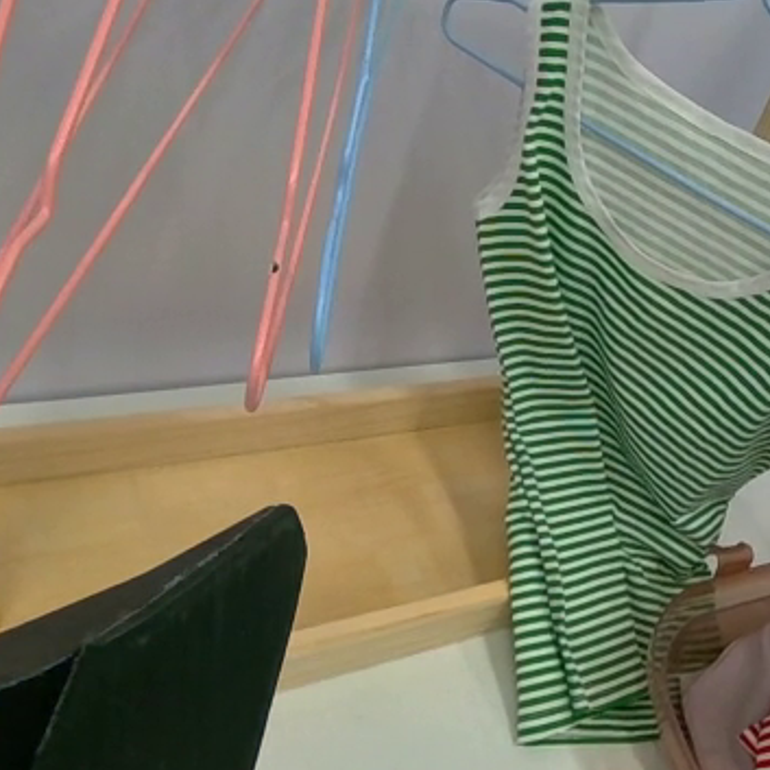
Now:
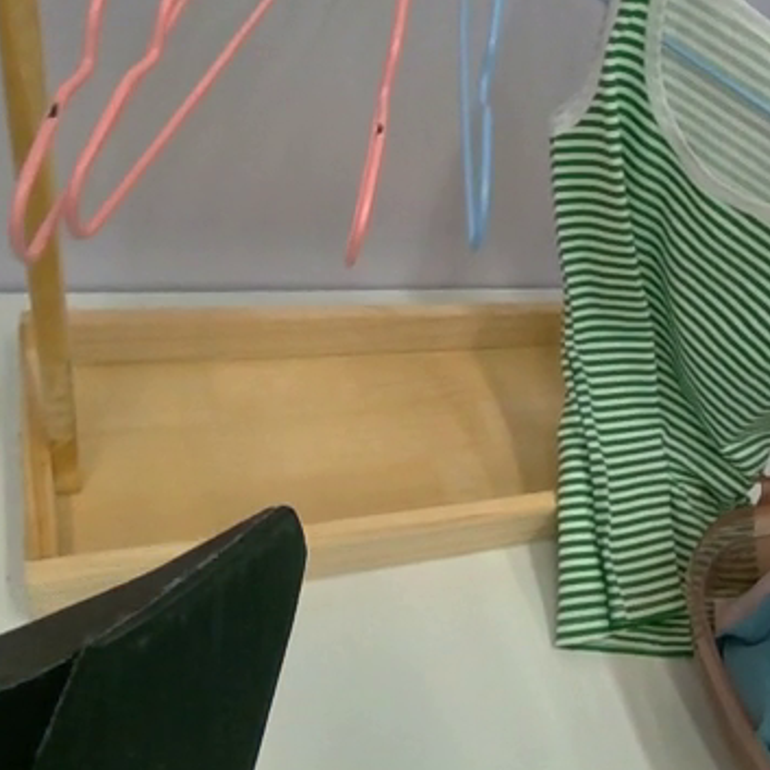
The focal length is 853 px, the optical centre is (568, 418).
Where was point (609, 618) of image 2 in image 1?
[571, 708]
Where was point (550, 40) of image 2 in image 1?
[471, 119]
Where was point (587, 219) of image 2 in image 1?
[519, 300]
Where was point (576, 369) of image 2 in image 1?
[520, 452]
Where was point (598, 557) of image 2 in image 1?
[556, 645]
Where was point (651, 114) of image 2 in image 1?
[576, 194]
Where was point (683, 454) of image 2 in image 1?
[636, 528]
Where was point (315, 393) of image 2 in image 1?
[250, 494]
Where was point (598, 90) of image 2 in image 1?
[521, 173]
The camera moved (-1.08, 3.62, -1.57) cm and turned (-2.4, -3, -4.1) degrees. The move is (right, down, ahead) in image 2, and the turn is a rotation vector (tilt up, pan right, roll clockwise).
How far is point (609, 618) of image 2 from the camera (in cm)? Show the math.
Same point in image 1: (571, 708)
Lens distortion: small
Without the rotation = (571, 708) rotated by (2.4, 3, 4.1) degrees = (596, 670)
Shift in y = 670 - 618 = 52 px
Pixels from centre = 670 - 418 = 252 px
Depth = (focal length * move down - pixels from centre * move ahead) / shift = (853 * 3.62 - 252 * (-1.57)) / 52 = (3087.86 - (-395.64)) / 52 = 3483.5 / 52 = 67.0 cm
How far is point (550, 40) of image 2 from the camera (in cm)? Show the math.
Same point in image 1: (471, 119)
Lens distortion: small
Without the rotation = (471, 119) rotated by (2.4, 3, 4.1) degrees = (538, 75)
Shift in y = 75 - 40 = 35 px
Pixels from centre = 75 - 418 = -343 px
Depth = (focal length * move down - pixels from centre * move ahead) / shift = (853 * 3.62 - (-343) * (-1.57)) / 35 = (3087.86 - 538.51) / 35 = 2549.35 / 35 = 72.8 cm
